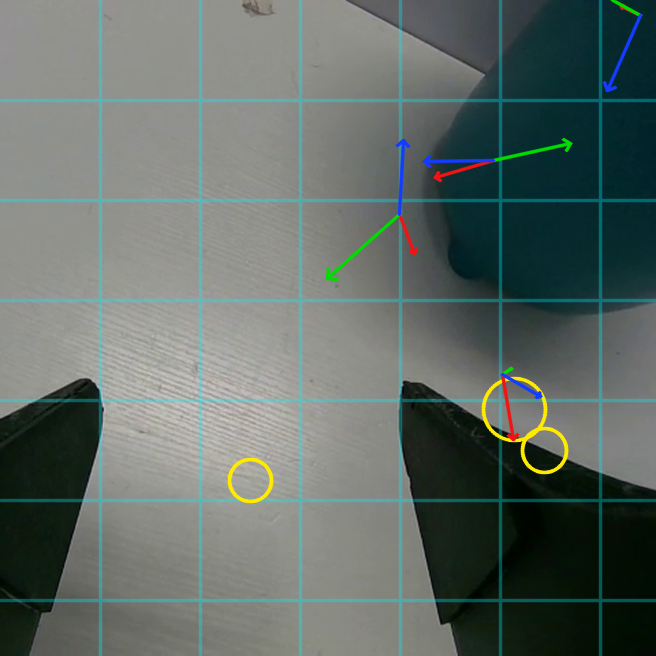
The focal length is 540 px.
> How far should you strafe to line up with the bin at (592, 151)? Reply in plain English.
My estimate is 0.174 metres right.
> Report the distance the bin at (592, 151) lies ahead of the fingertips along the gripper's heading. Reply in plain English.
0.168 metres along the approach axis.
